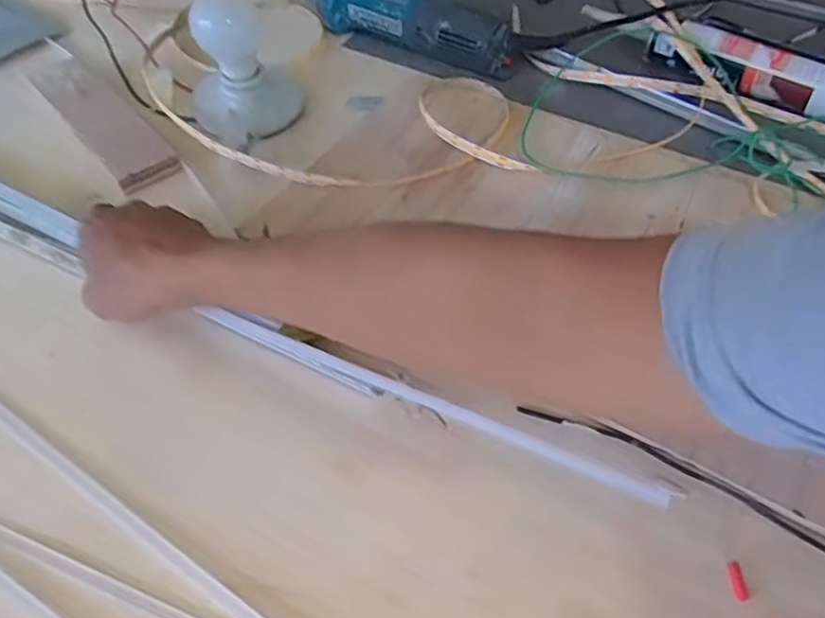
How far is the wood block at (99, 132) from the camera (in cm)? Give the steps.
Endpoints: (55, 61), (158, 182)
True size ≈ 14.3 cm
Size in pixels = √((158 − 55)² + (182 − 61)²) = 159 px
Focal length ≈ 650 px
Depth = focal length × true size ÷ size in pixels = 650 × 14.3 ÷ 159 = 58.5 cm
